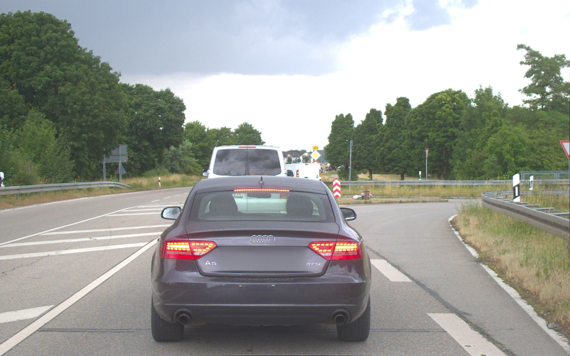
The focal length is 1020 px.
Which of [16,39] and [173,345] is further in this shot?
[16,39]

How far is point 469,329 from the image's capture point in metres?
9.38

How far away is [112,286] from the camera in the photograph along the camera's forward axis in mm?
12708

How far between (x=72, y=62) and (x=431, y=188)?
26499mm

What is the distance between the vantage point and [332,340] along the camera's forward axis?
26.6 ft

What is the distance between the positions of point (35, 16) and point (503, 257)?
5910cm

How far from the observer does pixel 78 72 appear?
6659 centimetres

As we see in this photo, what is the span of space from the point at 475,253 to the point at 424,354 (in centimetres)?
951

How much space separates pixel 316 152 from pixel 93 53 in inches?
723

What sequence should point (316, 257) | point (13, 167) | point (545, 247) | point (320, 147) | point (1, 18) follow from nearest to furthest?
point (316, 257)
point (545, 247)
point (13, 167)
point (1, 18)
point (320, 147)

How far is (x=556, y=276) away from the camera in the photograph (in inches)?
474

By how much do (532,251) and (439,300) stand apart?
4.83m

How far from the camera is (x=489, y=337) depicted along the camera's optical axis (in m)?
9.10

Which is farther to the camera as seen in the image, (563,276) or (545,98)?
(545,98)

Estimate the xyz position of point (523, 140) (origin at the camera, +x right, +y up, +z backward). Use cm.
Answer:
(1566, 219, -6627)

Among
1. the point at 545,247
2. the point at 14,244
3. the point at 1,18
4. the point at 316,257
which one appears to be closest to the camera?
the point at 316,257

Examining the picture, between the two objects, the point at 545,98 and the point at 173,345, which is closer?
the point at 173,345

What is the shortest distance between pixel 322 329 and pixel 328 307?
0.17 meters

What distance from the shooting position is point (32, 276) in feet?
45.0

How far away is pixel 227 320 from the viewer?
7615mm

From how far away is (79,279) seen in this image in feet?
43.7

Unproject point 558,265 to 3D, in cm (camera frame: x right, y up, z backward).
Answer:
(349, -115, -1287)

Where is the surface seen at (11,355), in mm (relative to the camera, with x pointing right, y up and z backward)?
(-2165, -1435, -8118)
